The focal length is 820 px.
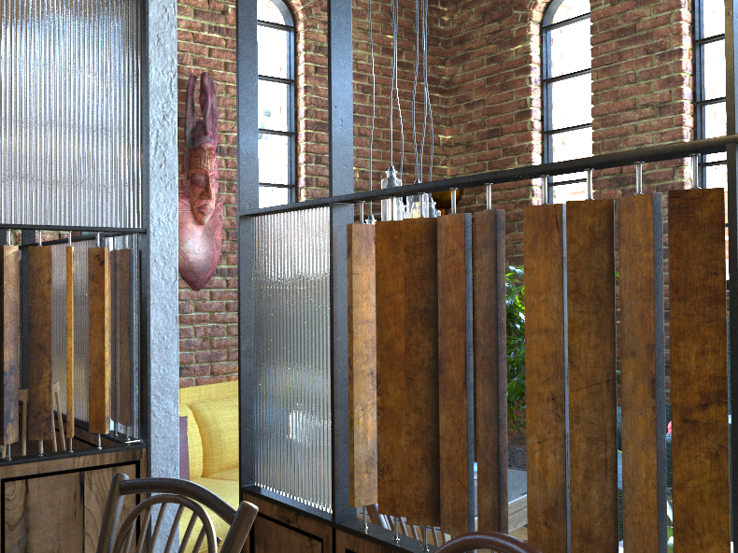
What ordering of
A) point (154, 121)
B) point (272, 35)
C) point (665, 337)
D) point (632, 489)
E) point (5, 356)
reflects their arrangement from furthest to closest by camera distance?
point (272, 35), point (665, 337), point (154, 121), point (5, 356), point (632, 489)

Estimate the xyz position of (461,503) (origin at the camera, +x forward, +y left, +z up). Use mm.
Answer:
(1290, -140, -348)

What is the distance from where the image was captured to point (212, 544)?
1.36 meters

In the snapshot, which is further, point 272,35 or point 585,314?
point 272,35

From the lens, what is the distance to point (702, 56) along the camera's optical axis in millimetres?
4347

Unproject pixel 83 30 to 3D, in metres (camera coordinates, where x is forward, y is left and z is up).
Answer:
(2.13, 0.76, 0.66)

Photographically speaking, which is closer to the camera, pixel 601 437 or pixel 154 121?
pixel 601 437

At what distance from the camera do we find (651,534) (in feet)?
3.43

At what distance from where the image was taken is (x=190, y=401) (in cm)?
402

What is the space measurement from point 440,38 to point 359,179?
120 centimetres

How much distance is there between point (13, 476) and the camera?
78.0 inches

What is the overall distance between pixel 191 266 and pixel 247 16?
101 inches

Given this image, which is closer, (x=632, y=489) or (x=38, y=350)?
(x=632, y=489)

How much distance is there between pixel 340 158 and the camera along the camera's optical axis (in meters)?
1.53

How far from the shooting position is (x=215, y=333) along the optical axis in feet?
14.3

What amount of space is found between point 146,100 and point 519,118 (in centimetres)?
323

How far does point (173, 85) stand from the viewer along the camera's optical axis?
2565 mm

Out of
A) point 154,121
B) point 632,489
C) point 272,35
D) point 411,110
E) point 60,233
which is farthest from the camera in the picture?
point 411,110

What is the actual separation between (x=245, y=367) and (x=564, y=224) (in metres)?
0.85

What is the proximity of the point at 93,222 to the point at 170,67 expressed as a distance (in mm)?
675

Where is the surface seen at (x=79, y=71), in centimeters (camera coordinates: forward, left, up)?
(212, 77, 55)

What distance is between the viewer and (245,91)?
1.78 meters

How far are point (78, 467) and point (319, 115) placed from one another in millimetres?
3131
